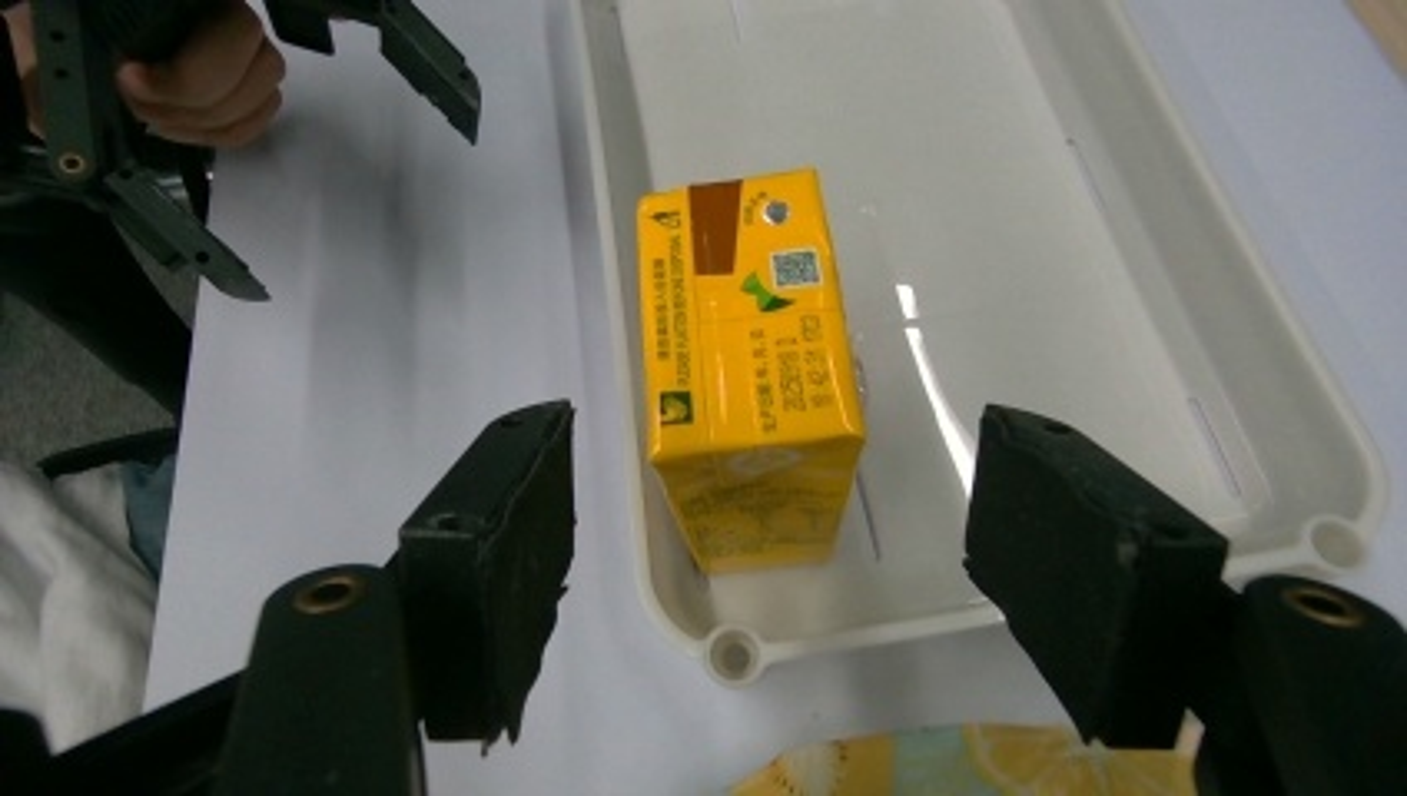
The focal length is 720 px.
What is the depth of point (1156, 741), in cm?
7.3
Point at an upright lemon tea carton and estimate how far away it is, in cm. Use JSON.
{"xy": [751, 356], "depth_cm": 14.0}
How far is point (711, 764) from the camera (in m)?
0.209
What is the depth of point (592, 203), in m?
0.296
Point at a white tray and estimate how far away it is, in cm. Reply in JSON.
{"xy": [1312, 449], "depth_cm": 21.1}
